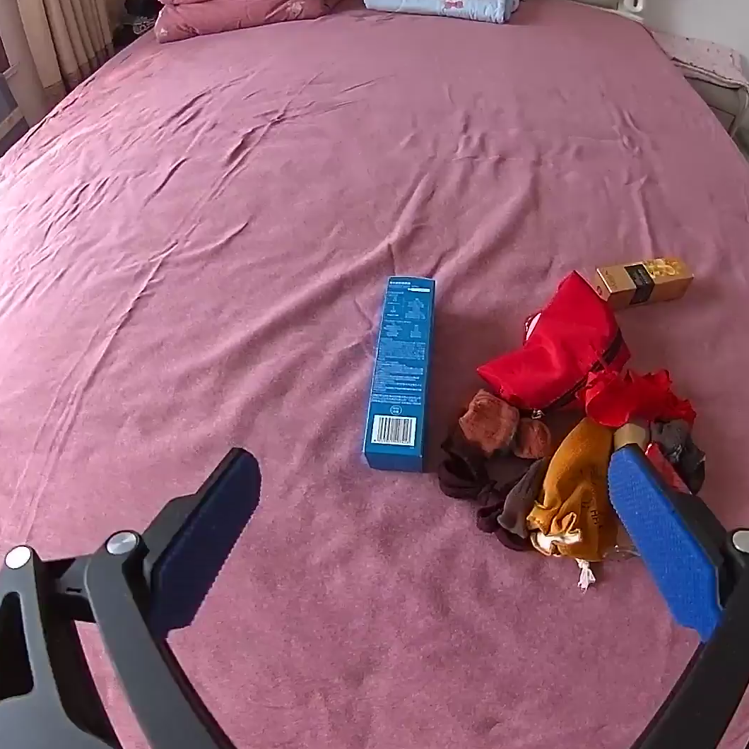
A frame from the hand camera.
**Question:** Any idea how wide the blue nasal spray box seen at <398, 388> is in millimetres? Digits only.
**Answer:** 46

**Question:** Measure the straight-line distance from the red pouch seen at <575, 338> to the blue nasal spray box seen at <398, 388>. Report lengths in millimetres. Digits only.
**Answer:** 160

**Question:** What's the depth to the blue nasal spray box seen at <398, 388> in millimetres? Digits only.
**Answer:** 348

